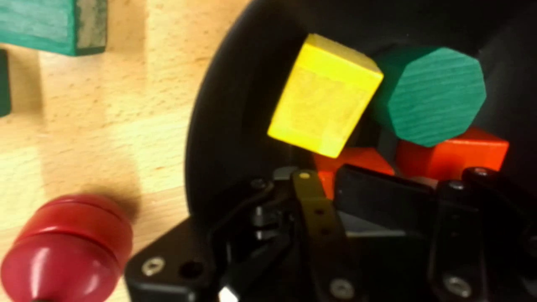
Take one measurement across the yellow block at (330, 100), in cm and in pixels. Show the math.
True size: about 3.4 cm
Endpoints: (286, 82), (362, 114)
Size in pixels = sqrt((362 - 286)^2 + (114 - 82)^2) = 82 px
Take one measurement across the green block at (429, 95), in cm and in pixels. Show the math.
True size: about 4.3 cm
Endpoints: (429, 47), (429, 147)
Size in pixels = 147 - 47 = 100 px
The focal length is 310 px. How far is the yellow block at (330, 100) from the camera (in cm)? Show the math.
Depth = focal length * true size / size in pixels = 310 * 3.4 / 82 = 12.9 cm
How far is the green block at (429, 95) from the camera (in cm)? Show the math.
Depth = focal length * true size / size in pixels = 310 * 4.3 / 100 = 13.3 cm
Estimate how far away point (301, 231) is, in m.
0.088
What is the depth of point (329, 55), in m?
0.117
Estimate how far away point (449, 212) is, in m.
0.095
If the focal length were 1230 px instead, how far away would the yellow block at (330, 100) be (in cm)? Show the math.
Depth = focal length * true size / size in pixels = 1230 * 3.4 / 82 = 51.0 cm
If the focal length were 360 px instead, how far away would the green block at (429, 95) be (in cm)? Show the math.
Depth = focal length * true size / size in pixels = 360 * 4.3 / 100 = 15.5 cm
